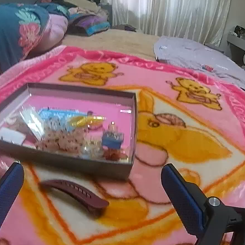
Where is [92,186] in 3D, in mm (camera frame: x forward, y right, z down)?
(242, -42, 97)

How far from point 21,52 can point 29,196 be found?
1.817ft

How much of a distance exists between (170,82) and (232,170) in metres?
0.39

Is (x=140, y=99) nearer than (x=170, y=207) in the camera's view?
No

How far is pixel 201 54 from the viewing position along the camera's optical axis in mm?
1125

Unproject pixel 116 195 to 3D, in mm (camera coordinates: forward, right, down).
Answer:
(236, -6, 108)

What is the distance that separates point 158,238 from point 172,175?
0.485 feet

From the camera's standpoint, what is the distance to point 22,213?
17.6cm

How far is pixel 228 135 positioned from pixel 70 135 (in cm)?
38.6

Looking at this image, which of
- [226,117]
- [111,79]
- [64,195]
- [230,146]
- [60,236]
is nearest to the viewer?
[60,236]

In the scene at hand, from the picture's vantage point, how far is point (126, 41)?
3.723ft

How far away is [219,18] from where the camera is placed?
2.04 metres

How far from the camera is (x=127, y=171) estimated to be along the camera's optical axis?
0.25 metres

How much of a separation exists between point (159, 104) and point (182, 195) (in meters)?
0.39

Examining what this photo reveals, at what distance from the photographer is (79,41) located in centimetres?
104.9

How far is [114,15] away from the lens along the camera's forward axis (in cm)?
235.1

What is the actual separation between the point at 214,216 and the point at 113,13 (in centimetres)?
288.0

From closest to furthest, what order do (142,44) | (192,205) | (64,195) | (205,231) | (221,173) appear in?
(205,231)
(192,205)
(64,195)
(221,173)
(142,44)

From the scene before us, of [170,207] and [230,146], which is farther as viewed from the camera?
[230,146]

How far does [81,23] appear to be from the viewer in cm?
116.1

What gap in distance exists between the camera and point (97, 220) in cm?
19.7

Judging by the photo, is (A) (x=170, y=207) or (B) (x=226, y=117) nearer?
(A) (x=170, y=207)

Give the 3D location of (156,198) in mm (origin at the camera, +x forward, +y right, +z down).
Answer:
(242, 56, 116)
